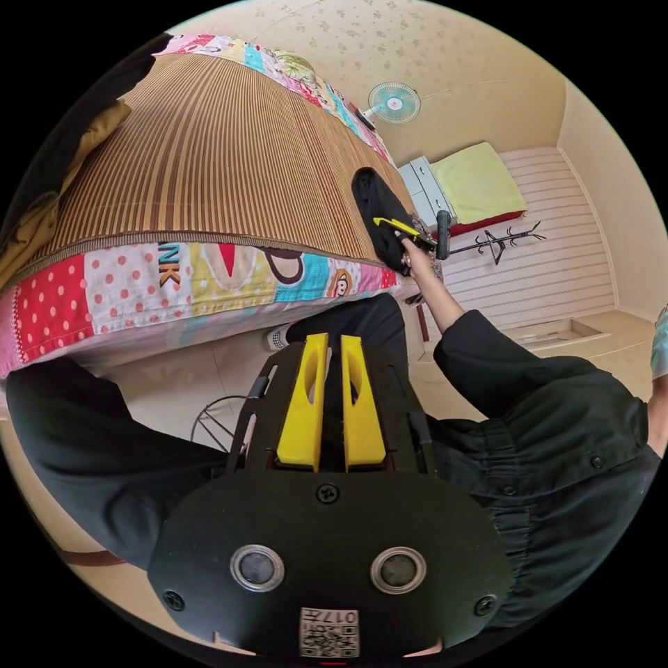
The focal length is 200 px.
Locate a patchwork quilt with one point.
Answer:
(139,278)

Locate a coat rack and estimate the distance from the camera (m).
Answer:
[497,243], 2.131 m

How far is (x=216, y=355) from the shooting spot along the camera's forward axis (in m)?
1.037

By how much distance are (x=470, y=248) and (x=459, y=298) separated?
0.838 meters

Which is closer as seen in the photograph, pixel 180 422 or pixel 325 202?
pixel 325 202

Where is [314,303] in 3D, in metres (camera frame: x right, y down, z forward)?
(-0.061, -0.105, 0.524)

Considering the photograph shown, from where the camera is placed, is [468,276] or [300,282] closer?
[300,282]

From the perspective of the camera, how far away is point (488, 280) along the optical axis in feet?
8.081

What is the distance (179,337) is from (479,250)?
11.458 feet

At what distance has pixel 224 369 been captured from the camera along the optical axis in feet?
3.495

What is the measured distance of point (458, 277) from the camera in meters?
2.748

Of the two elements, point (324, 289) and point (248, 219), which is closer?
point (248, 219)

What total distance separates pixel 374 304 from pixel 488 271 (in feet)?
9.674

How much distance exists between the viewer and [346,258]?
542mm

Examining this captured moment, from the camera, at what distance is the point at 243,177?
288 mm

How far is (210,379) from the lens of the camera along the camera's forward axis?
0.990 m

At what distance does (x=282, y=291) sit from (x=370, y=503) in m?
0.405

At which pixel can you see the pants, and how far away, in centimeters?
[372,198], 61.6 centimeters

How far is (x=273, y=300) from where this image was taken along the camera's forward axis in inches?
15.54

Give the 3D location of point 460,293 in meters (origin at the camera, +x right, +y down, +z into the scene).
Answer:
(2.031, -0.798, 2.818)
